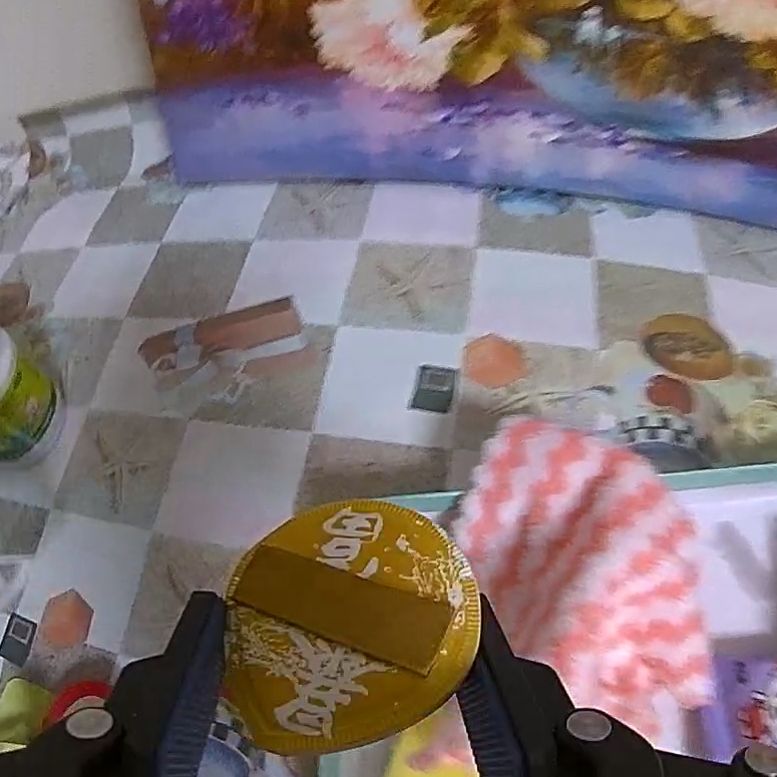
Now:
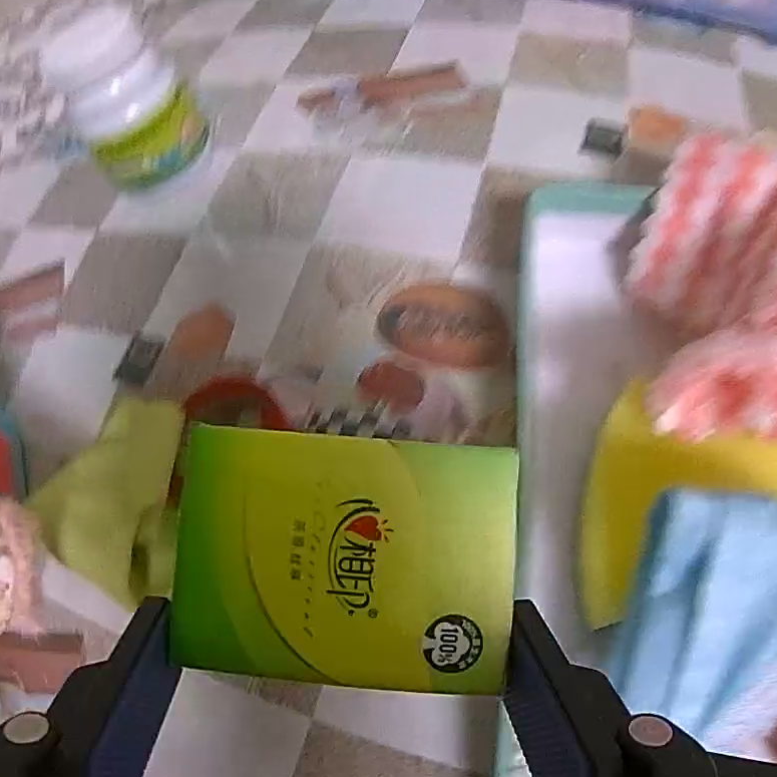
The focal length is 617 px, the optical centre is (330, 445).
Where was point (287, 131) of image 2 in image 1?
[130, 388]
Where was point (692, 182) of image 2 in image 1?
[501, 483]
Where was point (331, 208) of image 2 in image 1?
[169, 489]
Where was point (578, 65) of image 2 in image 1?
[418, 286]
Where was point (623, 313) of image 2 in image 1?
hidden
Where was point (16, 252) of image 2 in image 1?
out of view
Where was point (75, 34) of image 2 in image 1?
out of view
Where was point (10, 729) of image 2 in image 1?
on the gripper
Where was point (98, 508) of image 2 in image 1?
out of view
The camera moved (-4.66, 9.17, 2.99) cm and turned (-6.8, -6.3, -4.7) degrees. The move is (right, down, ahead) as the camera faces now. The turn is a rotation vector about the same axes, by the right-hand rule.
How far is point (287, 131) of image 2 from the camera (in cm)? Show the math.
Match in image 1: (130, 388)
Lens distortion: too large to triangulate
Depth by eye ≈ 30.3 cm
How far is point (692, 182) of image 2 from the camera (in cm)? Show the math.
Match in image 1: (501, 483)
Lens distortion: too large to triangulate
Depth by eye ≈ 18.5 cm
